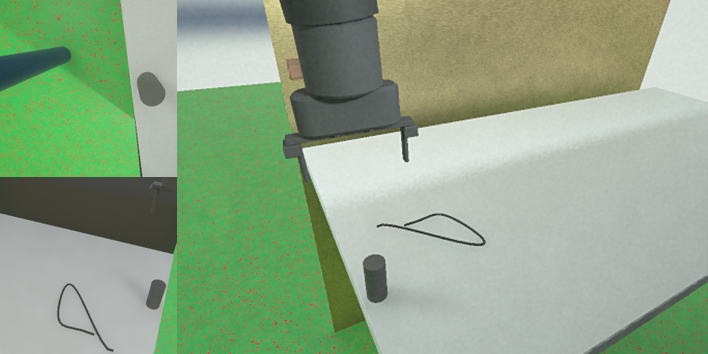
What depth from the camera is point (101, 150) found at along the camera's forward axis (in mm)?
1333

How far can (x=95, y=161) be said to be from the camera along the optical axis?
1.360 m

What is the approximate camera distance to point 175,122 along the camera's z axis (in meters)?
0.302

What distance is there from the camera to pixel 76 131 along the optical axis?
4.358 feet

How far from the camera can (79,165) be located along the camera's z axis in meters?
1.387

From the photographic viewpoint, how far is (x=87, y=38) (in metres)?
1.181

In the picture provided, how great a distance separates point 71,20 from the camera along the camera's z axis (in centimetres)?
117.5
